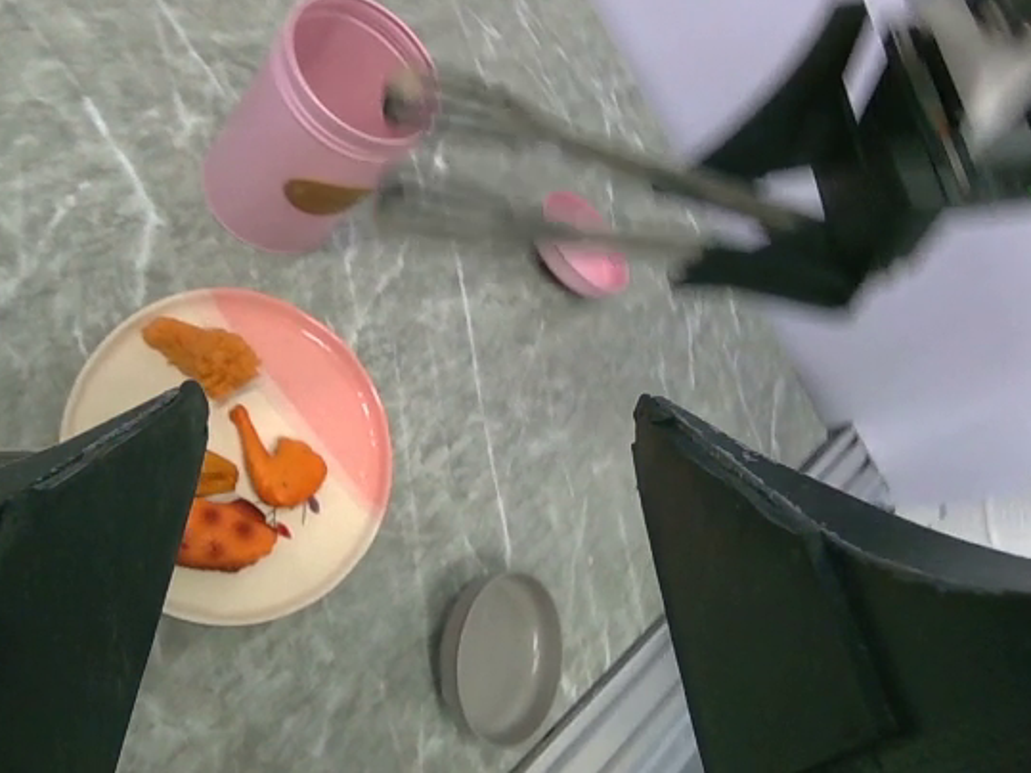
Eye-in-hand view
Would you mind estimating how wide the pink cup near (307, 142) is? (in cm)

9.6 cm

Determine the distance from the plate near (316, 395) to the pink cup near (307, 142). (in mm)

173 mm

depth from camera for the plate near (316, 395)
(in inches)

20.2 in

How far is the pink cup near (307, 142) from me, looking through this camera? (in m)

0.436 m

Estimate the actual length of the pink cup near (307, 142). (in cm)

18.2 cm

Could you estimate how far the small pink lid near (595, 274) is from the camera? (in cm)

71.9 cm

